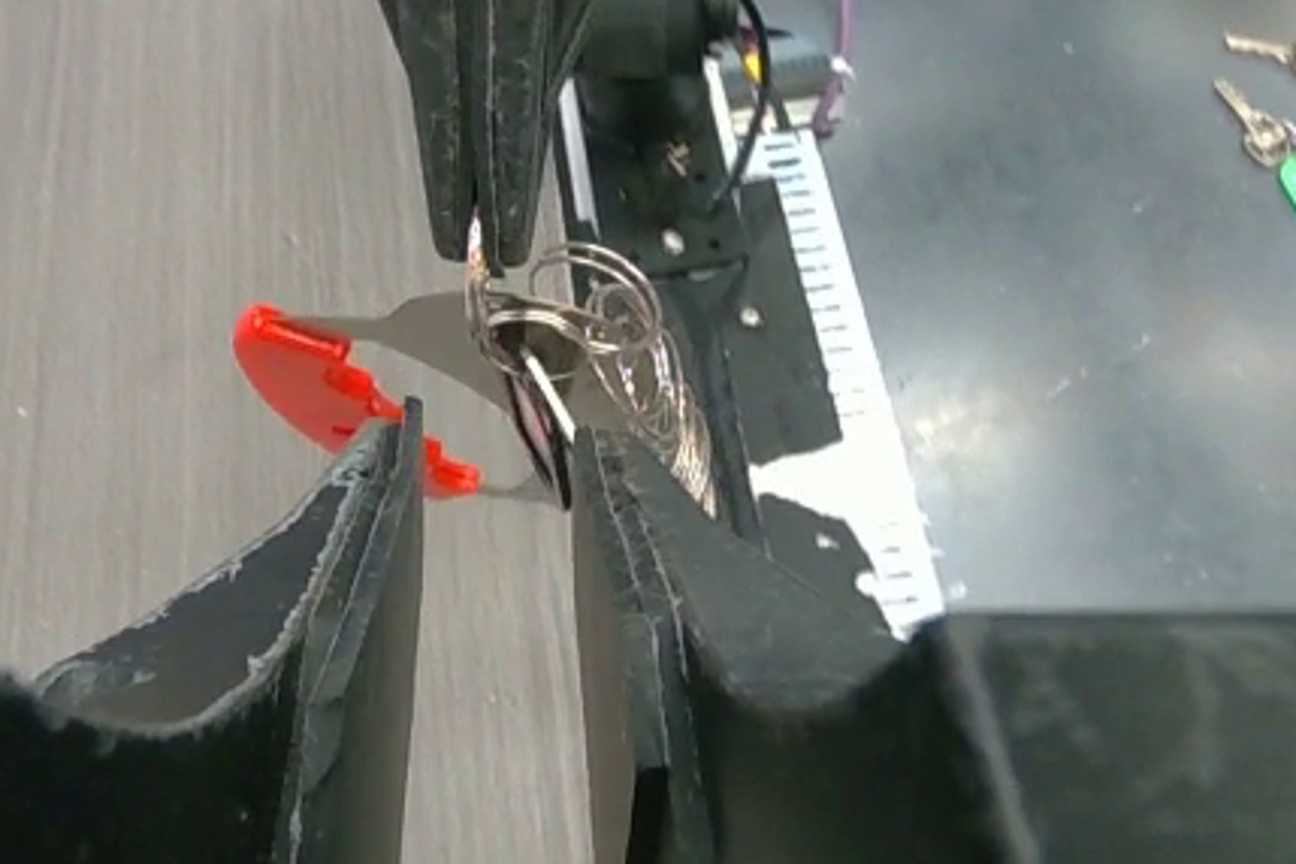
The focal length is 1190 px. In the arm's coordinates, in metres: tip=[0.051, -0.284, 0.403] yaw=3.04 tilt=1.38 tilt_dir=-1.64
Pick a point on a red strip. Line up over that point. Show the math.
Red strip: pixel (300, 364)
Where the gripper would land: (657, 794)
Error right in the image ~ -0.047 m
Error up in the image ~ 0.041 m
Image right, in the arm's axes = (cos(yaw), sin(yaw)) = (cos(3.04), sin(3.04)) = (-0.995, 0.101)
Image up, in the arm's axes = (-sin(yaw), cos(yaw)) = (-0.101, -0.995)
Move = error right * image right + error up * image up = -0.047 * (-0.995, 0.101) + 0.041 * (-0.101, -0.995) = (0.043, -0.046) m
Target = tip + move = (0.051, -0.284) + (0.043, -0.046) = (0.094, -0.330) m
Length of the move = sqrt(0.043**2 + (-0.046)**2) = 0.063 m
Lined up already (within 0.02 m)? 0.063 >= 0.02, so no
